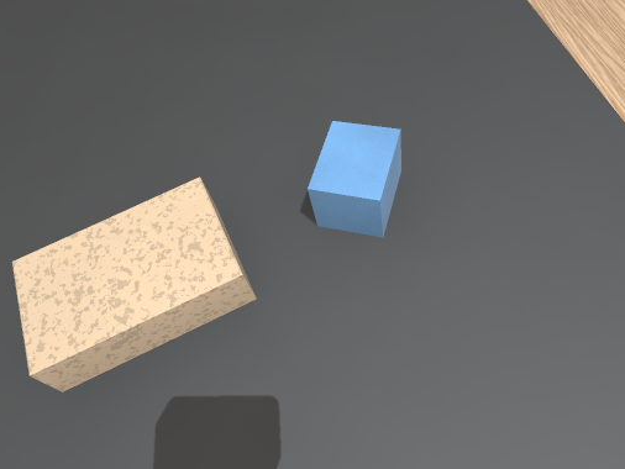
distance camera the block at [356, 178]
[1] 24 cm [2] 34 cm
Answer: [1] 24 cm
Which sits closer to the camera, point [571, 52] or the box at [127, 285], in this frame?
[1] the box at [127, 285] [2] point [571, 52]
Answer: [1] the box at [127, 285]
What's the range from the camera to point [8, 432]?
[1] 15 cm [2] 24 cm
Answer: [2] 24 cm
From the box at [127, 285], how far is the block at [356, 178]?
[1] 6 cm [2] 11 cm
Answer: [2] 11 cm
So how far away from us is point [268, 347] in this picture?
[1] 42 cm [2] 74 cm [3] 130 cm [4] 24 cm
Answer: [4] 24 cm
depth of point [99, 205]
[1] 43 cm [2] 63 cm [3] 30 cm
Answer: [3] 30 cm
How far off is point [460, 432] from whoever took this picture?
[1] 12 cm [2] 21 cm [3] 35 cm
Answer: [2] 21 cm
